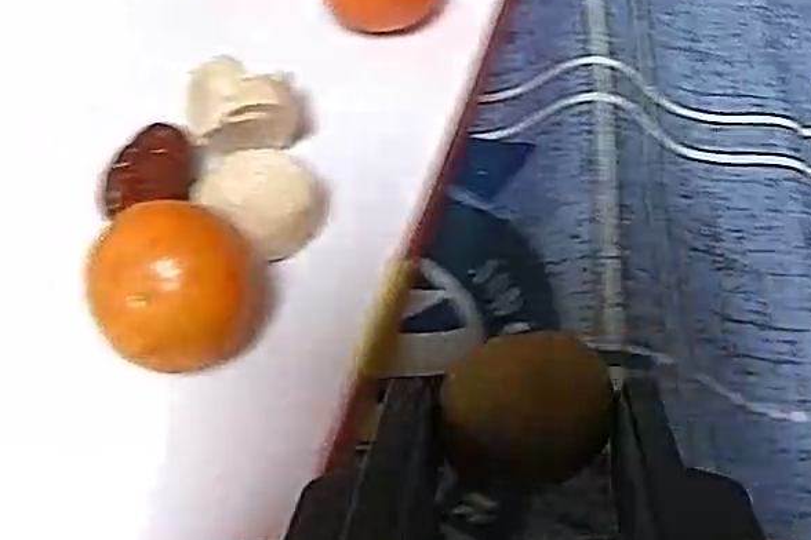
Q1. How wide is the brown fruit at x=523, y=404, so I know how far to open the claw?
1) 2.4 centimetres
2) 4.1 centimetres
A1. 1

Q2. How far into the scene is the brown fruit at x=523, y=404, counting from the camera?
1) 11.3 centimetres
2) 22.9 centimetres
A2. 1

